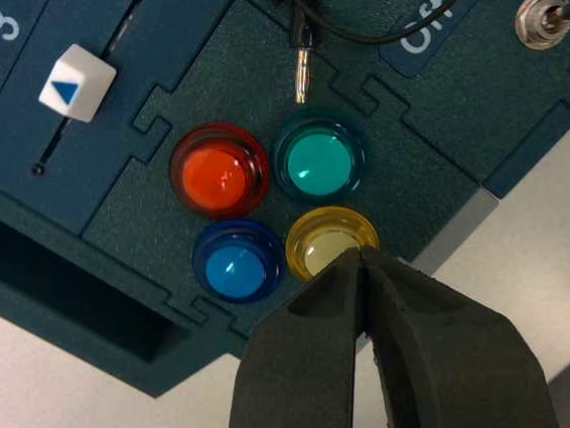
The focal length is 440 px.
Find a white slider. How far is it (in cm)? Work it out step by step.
Position in the image: (78, 82)
Edges: (61, 114), (93, 54)
Apparent span = √((93 − 61)² + (114 − 54)²) = 68 px
True span ≈ 1.9 cm
Depth = focal length × true span ÷ apparent span = 440 × 1.9 ÷ 68 = 12.3 cm
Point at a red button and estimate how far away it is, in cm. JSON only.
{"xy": [219, 171], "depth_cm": 13.8}
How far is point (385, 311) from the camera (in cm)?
10.4
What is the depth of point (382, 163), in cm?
14.7
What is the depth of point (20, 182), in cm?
14.5
